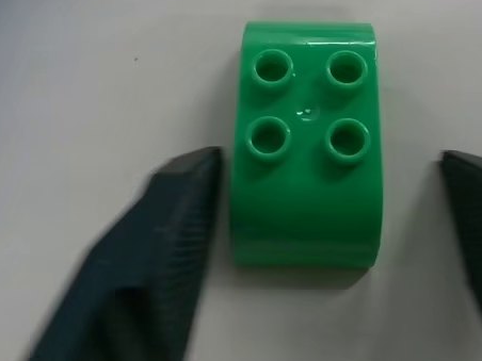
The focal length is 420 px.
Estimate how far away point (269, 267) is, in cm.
9.3
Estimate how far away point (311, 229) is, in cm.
8.1
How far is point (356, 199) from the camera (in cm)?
8.1
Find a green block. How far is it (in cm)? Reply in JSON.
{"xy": [307, 159], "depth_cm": 8.3}
